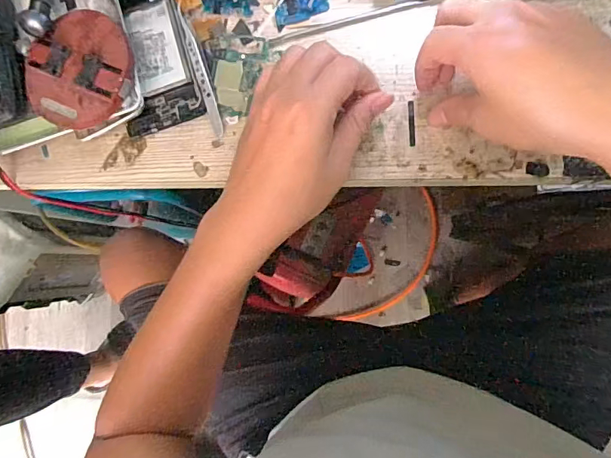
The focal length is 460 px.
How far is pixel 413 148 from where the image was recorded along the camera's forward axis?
0.362 metres

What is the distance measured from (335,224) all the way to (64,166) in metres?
0.503

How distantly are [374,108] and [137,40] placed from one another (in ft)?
0.700

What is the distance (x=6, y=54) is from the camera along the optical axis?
0.385 metres

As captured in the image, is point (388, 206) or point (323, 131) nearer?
point (323, 131)

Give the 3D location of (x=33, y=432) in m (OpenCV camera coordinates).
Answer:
(-0.701, 0.524, 1.191)

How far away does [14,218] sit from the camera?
0.837 meters

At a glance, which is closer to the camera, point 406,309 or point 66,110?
point 66,110

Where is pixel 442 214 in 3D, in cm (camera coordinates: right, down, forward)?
(31.5, -3.4, 106.3)

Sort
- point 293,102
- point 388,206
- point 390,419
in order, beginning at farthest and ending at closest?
point 388,206
point 390,419
point 293,102

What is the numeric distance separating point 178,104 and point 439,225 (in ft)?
2.615

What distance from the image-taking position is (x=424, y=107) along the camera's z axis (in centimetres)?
36.1

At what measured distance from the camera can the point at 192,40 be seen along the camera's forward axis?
1.257ft

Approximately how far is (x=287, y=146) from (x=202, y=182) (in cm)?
11.6

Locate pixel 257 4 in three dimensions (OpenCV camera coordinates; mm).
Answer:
(-40, -190, 389)

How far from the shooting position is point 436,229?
1.063 meters

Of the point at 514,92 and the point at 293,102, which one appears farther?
the point at 293,102

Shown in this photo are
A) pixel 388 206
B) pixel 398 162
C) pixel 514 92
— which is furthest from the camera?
pixel 388 206

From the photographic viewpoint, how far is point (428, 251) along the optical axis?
3.485 ft

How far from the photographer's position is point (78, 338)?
1190mm

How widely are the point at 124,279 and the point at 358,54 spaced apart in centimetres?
44.8

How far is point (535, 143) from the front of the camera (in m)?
0.269

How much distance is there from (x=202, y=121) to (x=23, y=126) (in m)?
0.152
